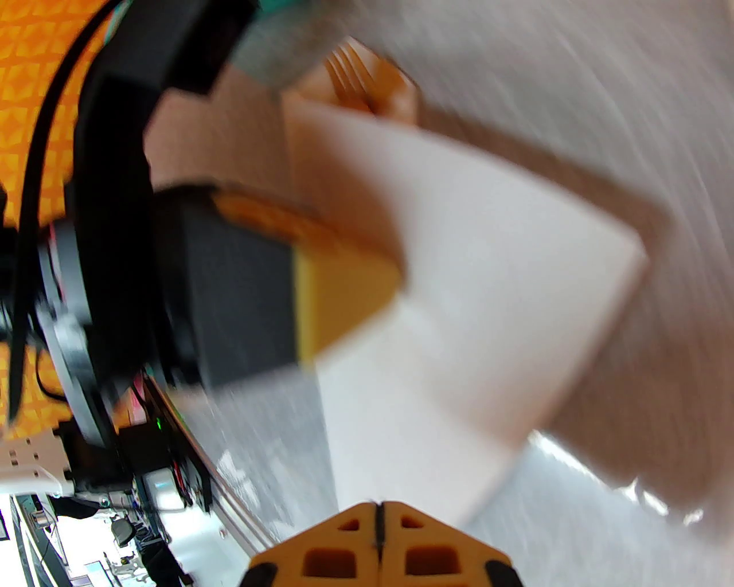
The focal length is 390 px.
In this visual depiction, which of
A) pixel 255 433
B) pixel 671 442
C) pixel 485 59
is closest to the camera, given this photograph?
pixel 671 442

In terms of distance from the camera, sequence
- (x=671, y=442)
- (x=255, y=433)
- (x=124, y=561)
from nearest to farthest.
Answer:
(x=671, y=442), (x=255, y=433), (x=124, y=561)

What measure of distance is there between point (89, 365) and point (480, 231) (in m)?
0.112

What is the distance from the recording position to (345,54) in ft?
0.465

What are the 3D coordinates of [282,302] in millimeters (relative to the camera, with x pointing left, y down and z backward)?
(23, -3, -99)

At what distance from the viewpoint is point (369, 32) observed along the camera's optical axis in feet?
0.446

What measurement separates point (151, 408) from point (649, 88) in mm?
509

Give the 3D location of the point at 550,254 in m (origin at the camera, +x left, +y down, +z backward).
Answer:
(-0.047, -0.016, -0.093)

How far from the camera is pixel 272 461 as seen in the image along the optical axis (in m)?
0.226

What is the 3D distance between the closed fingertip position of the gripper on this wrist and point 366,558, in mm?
26

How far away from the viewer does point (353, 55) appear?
140 millimetres

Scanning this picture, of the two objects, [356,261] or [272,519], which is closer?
[356,261]

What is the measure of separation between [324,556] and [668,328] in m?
0.103

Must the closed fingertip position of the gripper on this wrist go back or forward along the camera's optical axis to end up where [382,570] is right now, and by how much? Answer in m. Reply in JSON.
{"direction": "back", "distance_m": 0.030}

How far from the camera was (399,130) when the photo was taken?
11.5 centimetres

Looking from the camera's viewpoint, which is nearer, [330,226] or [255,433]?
[330,226]

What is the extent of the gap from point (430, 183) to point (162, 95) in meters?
0.089

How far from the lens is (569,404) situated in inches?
4.01

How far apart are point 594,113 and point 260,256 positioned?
0.337 feet

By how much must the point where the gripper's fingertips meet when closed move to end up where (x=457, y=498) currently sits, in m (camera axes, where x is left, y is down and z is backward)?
(-0.031, 0.021, -0.042)

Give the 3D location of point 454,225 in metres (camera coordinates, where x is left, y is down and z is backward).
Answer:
(-0.024, -0.026, -0.109)

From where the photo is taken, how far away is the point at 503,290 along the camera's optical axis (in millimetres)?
103

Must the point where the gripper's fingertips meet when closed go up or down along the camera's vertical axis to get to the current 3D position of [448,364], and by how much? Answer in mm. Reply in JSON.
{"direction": "up", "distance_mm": 33}

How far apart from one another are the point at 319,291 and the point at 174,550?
0.835 meters

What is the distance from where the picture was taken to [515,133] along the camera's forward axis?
0.339 ft

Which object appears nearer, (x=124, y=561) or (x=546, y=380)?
(x=546, y=380)

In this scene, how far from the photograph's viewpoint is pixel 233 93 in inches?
8.63
